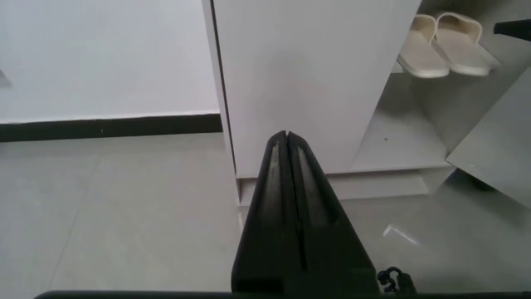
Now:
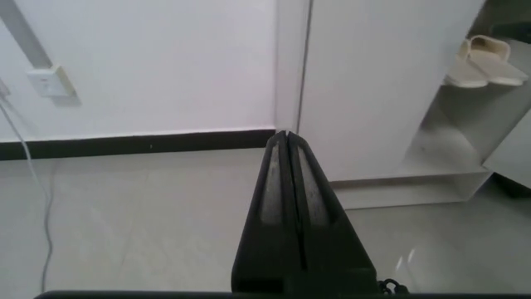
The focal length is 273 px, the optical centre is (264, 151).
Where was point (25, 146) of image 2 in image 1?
out of view
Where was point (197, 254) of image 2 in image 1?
[139, 249]
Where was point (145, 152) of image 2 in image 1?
[95, 137]
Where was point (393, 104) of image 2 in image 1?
[333, 96]
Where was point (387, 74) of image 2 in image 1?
[320, 62]
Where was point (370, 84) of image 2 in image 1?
[301, 74]
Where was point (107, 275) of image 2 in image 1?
[43, 270]
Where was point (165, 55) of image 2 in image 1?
[95, 32]
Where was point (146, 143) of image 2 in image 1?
[94, 128]
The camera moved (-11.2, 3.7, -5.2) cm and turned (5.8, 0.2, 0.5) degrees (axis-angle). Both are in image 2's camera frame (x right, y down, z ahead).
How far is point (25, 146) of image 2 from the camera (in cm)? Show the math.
In image 1: out of view, so can't triangulate
Depth ≈ 67.5 cm
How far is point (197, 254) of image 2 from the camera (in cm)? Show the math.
In image 1: (139, 249)
Lens distortion: small
With the camera's turn undone = (139, 249) rotated by (-5.8, -0.2, -0.5) degrees = (133, 283)
Shift in x = 133 - 197 = -64 px
Pixels from centre = 133 - 264 = -131 px
Depth = (focal length * move right - pixels from centre * move ahead) / shift = (273 * (-11.2) - (-131) * (-5.2)) / (-64) = (-3057.6 - 681.2) / (-64) = -3738.8 / (-64) = 58.4 cm
